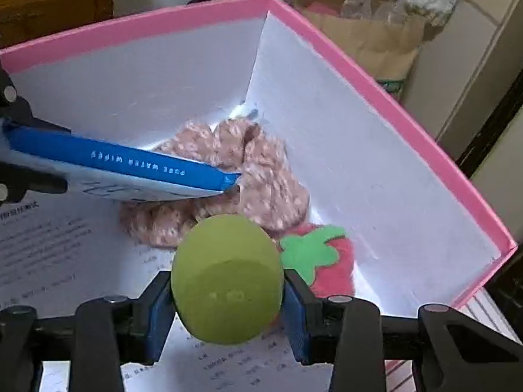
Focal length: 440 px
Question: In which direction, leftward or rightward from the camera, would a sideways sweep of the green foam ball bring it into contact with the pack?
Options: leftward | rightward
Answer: leftward

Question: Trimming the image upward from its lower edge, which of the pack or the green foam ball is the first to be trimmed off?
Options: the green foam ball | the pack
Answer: the green foam ball

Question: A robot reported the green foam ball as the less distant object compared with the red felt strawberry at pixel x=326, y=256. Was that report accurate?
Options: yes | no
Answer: yes

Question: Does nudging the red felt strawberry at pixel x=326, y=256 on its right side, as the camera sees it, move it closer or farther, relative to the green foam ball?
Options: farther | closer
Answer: closer

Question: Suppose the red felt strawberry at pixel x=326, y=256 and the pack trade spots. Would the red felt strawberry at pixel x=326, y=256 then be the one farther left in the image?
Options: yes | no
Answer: yes

